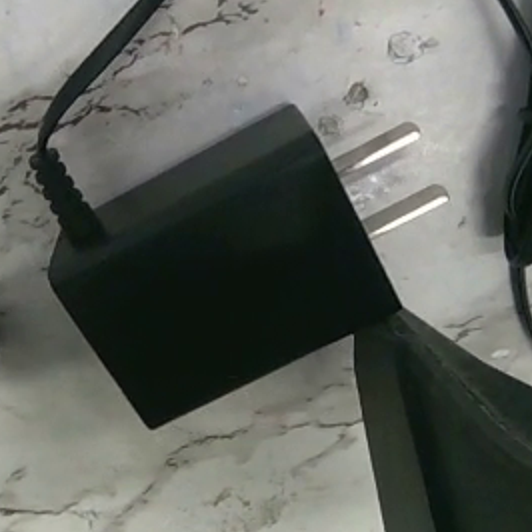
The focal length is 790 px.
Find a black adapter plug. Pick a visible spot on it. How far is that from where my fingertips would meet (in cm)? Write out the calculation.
Where the fingertips would meet: at (185, 324), depth ≈ 14.9 cm
Black adapter plug: at (235, 265), depth ≈ 13.1 cm
Ahead = object depth - fingertip depth = 13.1 - 14.9 = -1.8 cm
Right of the fingertips ≈ 0.9 cm
Down from the fingertips ≈ -1.2 cm
Total distance = √(ahead² + right² + down²) = √((-1.8)² + 0.9² + (-1.2)²) = 2.3 cm
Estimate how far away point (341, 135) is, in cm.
14.5
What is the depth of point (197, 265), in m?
0.132
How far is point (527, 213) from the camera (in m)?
0.145
